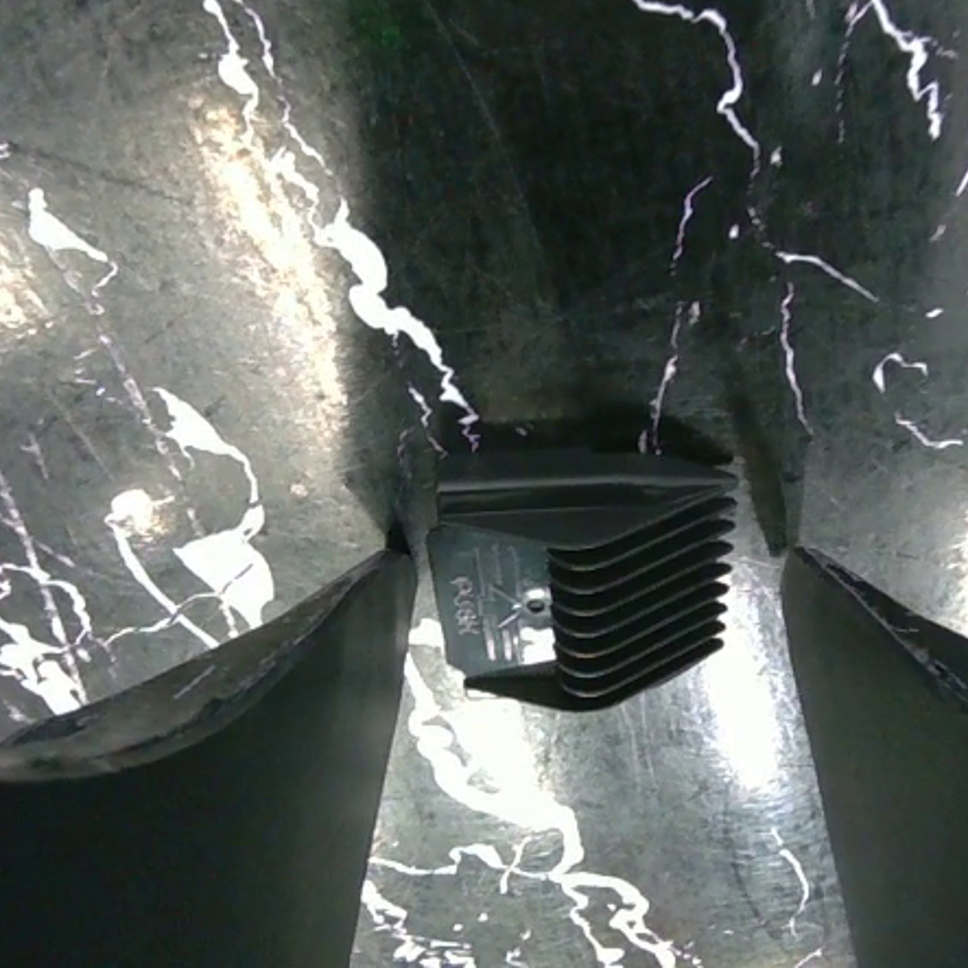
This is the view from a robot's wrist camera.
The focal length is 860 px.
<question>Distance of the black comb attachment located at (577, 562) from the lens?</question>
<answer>That's 5in.</answer>
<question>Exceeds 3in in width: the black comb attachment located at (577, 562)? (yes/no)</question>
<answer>no</answer>
